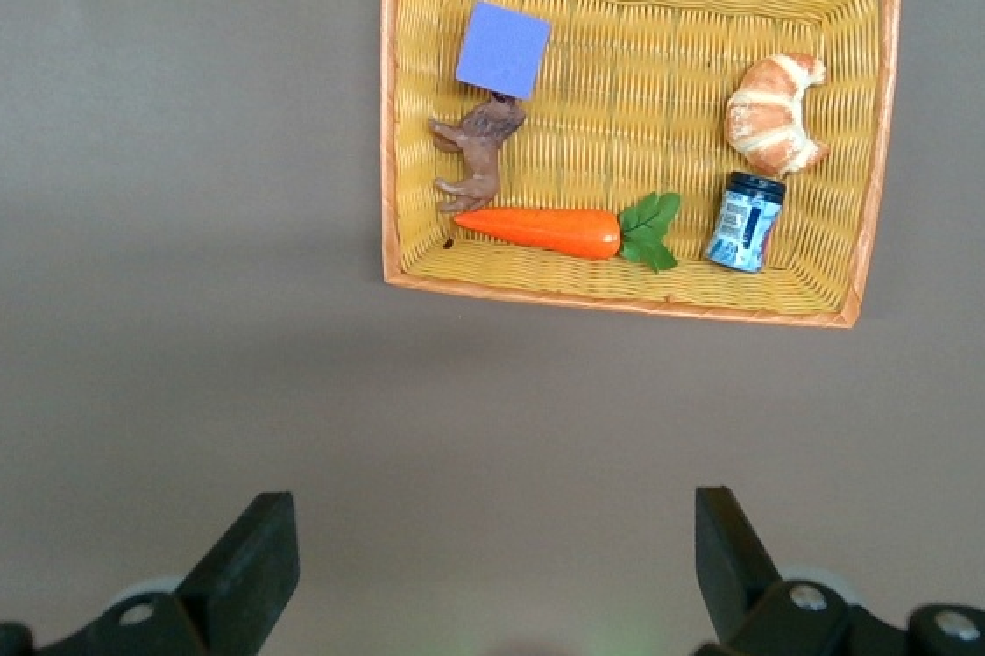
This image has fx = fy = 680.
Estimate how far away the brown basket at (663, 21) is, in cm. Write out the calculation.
Physical size ≈ 39.3 cm
Edge pixels: (382, 102), (885, 146)
Apparent size = √((885 - 382)² + (146 - 102)²) = 505 px
Distance from the camera = focal length × physical size / apparent size = 680 × 39.3 / 505 = 52.9 cm
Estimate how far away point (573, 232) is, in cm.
57.6
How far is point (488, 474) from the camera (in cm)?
63.3
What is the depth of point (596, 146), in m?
0.592
